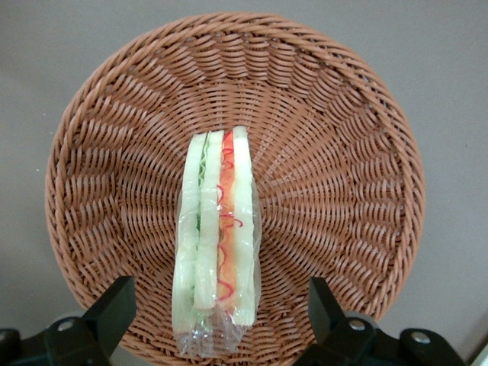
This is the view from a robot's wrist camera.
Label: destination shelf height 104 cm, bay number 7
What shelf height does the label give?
The label gives a shelf height of 104 cm.
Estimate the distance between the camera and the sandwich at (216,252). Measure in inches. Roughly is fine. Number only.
7
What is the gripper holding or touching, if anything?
The gripper isn't holding anything.
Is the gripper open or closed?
The gripper is open, with its two fingers set well apart.
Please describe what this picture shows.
A plastic-wrapped sandwich with white bread, a green filling and an orange-red filling lies in a round woven brown basket on a grey surface, with two black gripper fingers at the bottom edge.
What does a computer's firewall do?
A firewall monitors network traffic and blocks connections that its rules don't allow.
